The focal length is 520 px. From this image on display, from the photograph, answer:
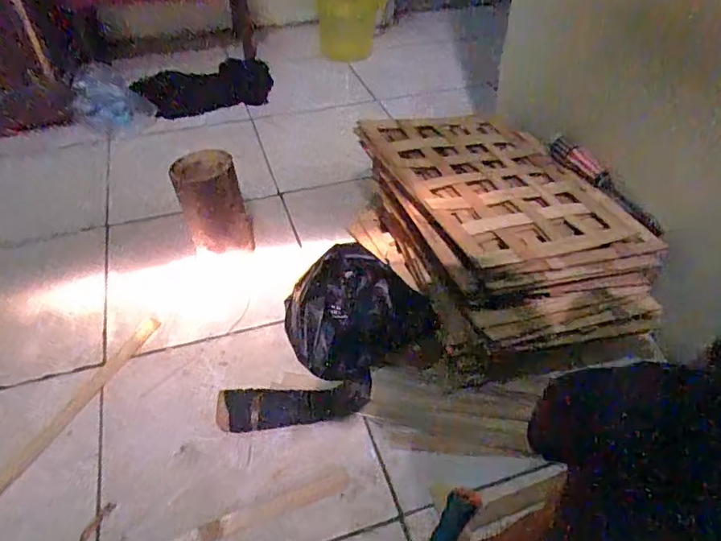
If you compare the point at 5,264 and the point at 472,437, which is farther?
the point at 5,264

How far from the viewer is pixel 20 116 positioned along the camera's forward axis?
944mm

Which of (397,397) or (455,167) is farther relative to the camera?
(455,167)

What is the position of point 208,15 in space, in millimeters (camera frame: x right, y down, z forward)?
(-306, -511, 1035)

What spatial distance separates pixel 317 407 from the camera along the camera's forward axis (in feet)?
2.008

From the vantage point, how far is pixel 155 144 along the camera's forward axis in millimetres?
1003

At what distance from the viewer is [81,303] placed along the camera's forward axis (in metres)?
0.718

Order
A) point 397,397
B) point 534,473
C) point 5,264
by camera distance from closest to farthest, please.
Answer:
point 534,473 < point 397,397 < point 5,264

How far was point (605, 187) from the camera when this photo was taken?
698 millimetres

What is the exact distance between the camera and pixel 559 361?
59.4 centimetres

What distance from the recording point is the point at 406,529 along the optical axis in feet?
1.717

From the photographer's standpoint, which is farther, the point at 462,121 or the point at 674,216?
the point at 462,121

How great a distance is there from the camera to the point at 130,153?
3.256ft

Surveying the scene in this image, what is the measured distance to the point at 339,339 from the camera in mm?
638

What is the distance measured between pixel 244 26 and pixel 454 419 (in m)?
0.852

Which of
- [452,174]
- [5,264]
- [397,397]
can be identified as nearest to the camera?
[397,397]

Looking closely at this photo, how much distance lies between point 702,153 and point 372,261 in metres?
0.399

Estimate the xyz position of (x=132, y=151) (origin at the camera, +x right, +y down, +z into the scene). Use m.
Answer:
(-0.439, -0.229, 0.994)

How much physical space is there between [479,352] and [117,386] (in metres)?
0.442

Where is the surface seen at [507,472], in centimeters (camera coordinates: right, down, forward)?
(15.9, 21.8, 55.9)

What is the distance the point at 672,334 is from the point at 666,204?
0.534 feet

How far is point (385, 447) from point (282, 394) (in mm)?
138

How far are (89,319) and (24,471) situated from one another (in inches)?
8.40
